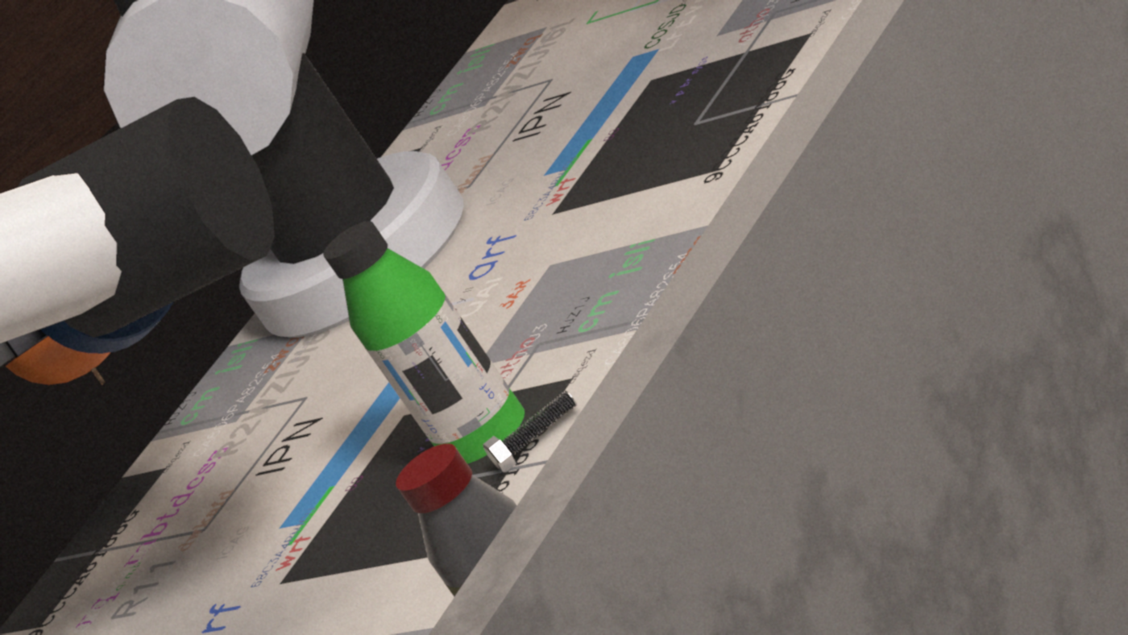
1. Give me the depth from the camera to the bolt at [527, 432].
1.66 m
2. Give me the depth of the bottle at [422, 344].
1.66 m
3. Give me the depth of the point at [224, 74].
1.88 m
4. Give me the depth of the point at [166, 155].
1.52 m
